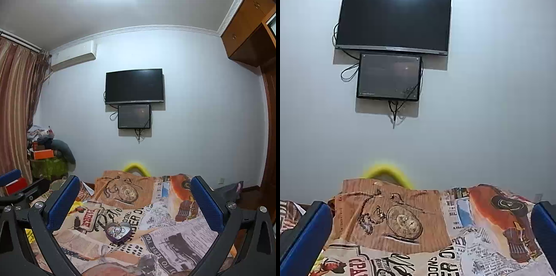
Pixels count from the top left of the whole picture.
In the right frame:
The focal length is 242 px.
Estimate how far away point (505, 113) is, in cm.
168.5
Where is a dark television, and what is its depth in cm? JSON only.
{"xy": [394, 22], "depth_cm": 142.1}
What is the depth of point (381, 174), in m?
1.601
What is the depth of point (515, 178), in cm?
177.3
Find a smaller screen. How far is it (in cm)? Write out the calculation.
Pixel: (389, 77)
Opposite edges: (358, 75), (420, 78)
Apparent size = √((420 − 358)² + (78 − 75)²) = 62 px
Real size ≈ 39.3 cm
Distance = focal length × real size / apparent size = 242 × 39.3 / 62 = 153.4 cm
